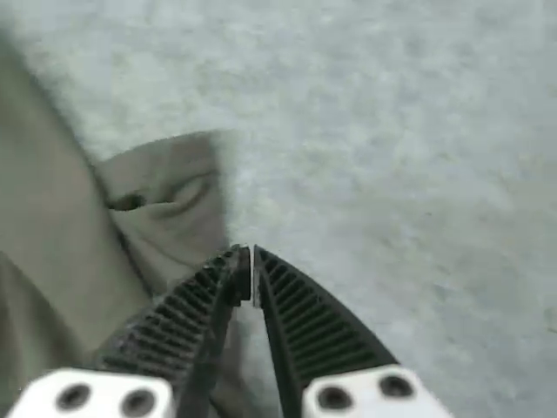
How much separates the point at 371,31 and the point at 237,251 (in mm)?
117

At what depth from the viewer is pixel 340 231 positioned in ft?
0.62

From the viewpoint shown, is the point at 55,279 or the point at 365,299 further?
the point at 365,299

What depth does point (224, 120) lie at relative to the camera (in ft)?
0.59

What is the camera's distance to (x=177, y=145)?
0.18m

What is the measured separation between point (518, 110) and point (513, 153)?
2.0 cm

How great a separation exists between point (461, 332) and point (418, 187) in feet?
0.25

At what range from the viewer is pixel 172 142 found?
0.594 ft

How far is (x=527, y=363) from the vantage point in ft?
0.67

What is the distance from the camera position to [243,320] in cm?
19.5

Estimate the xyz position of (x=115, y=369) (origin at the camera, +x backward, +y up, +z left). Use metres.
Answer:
(-0.081, -0.034, 0.032)

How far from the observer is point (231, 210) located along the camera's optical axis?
0.612 feet

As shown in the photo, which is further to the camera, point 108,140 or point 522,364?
point 522,364

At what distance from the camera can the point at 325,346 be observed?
91 millimetres

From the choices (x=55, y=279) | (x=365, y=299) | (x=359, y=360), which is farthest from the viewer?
(x=365, y=299)

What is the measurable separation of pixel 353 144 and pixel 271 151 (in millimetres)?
38

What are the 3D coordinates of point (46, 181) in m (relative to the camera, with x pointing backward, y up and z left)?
(-0.177, 0.010, 0.101)

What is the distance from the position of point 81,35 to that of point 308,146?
111mm

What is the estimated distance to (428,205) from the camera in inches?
7.46

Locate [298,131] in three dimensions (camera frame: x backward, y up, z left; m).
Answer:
(-0.182, 0.034, -0.012)

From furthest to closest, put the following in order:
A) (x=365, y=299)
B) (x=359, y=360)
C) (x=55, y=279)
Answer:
(x=365, y=299)
(x=55, y=279)
(x=359, y=360)

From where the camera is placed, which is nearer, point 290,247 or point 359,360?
point 359,360

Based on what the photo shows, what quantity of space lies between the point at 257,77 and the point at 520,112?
0.406 ft
